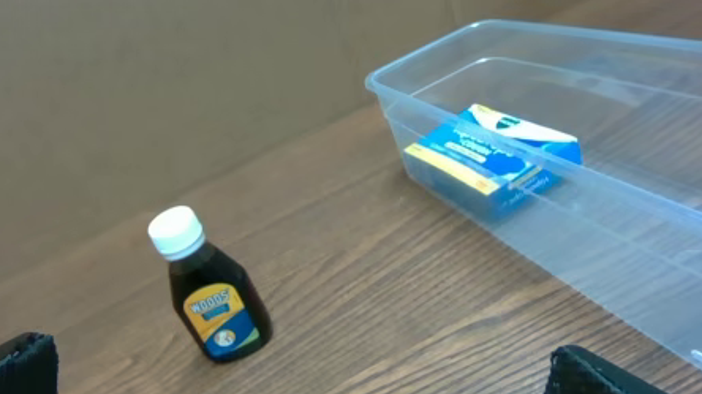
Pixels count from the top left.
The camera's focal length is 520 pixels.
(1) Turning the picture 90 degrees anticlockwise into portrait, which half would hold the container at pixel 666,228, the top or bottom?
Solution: top
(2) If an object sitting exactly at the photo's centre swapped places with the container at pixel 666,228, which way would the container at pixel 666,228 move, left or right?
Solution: left
